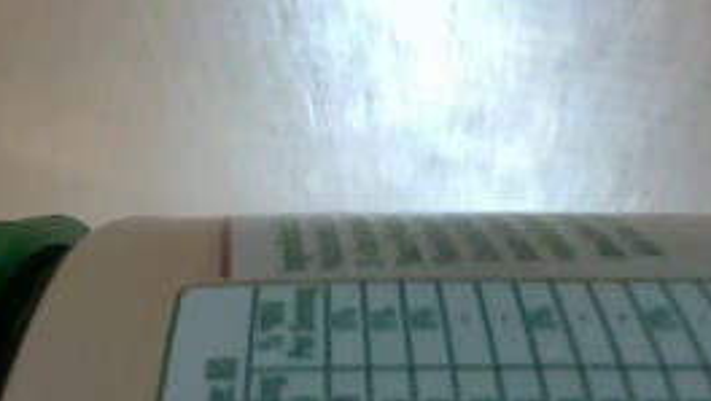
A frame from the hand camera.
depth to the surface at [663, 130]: 15.9cm
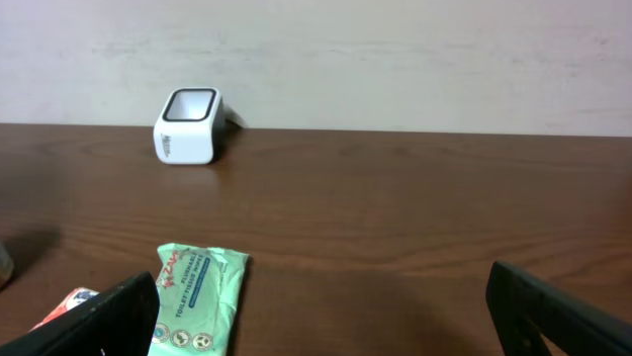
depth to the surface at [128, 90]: 60.5cm
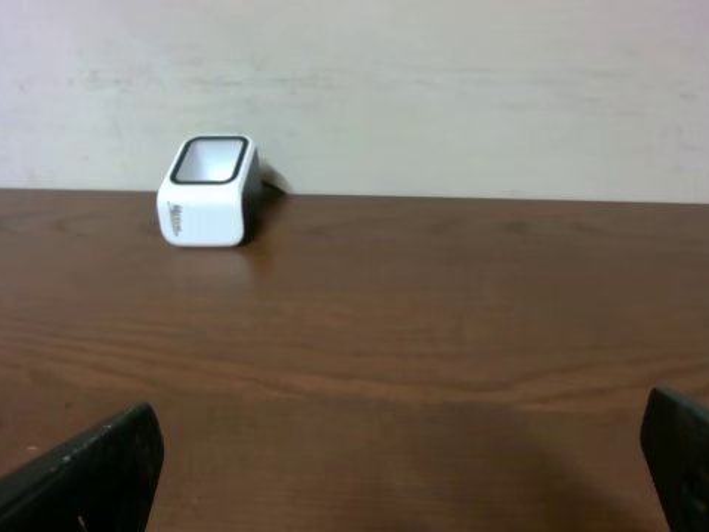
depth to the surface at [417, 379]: 33.1cm
